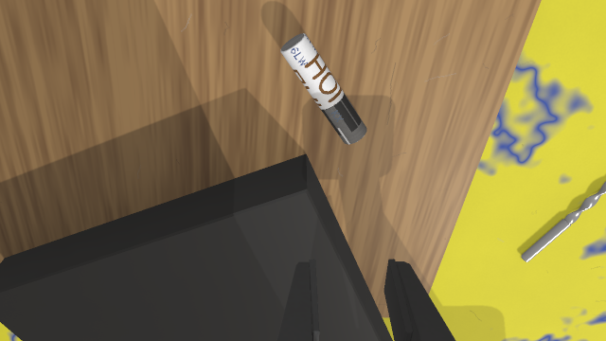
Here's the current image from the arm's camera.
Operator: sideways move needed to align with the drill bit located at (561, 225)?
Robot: It comes to 111 mm to the right.
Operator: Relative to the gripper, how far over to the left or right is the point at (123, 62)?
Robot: Roughly 73 mm to the left.
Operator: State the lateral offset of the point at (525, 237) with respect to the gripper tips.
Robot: Maybe 99 mm to the right.
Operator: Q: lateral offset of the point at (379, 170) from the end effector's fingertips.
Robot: Roughly 25 mm to the right.
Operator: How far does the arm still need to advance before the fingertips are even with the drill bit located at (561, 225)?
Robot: About 98 mm.
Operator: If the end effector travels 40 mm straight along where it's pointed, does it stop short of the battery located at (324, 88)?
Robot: yes
